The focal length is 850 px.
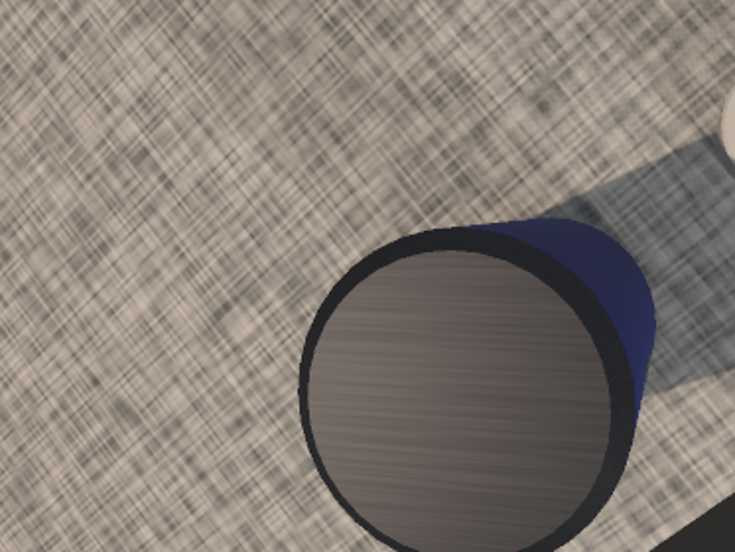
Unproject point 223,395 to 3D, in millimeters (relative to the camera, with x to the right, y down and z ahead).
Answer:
(-51, 43, 315)

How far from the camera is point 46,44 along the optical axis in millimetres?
329

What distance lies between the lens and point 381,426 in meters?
0.162

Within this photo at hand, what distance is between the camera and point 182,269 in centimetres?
31.7

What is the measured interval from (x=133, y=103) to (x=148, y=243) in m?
0.051

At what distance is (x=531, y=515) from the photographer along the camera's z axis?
153mm

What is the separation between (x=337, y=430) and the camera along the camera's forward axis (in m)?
0.165

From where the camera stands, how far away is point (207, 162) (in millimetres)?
310

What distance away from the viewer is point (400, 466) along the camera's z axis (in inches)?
6.34

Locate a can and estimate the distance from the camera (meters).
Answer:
(479,387), 0.154 meters

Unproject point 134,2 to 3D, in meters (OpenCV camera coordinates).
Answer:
(-0.082, -0.097, 0.315)

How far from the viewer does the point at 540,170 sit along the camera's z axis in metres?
0.267

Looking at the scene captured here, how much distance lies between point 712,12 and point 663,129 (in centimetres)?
3.7
